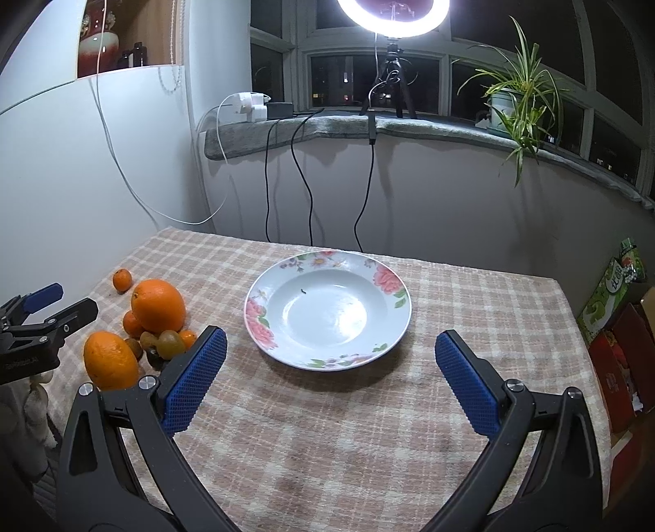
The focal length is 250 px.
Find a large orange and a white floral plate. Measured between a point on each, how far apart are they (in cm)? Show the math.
Large orange: at (158, 305), depth ≈ 22.9 cm
White floral plate: at (321, 311), depth ≈ 28.8 cm
Difference in the image plane ≈ 18.1 cm
Depth difference = 28.8 - 22.9 = 5.9 cm
Straight-line distance = √(difference in the image plane² + depth difference²) = √(18.1² + 5.9²) = 19.0 cm
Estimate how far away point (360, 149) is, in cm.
46.8
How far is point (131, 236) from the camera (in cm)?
41.9
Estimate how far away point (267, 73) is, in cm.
87.4
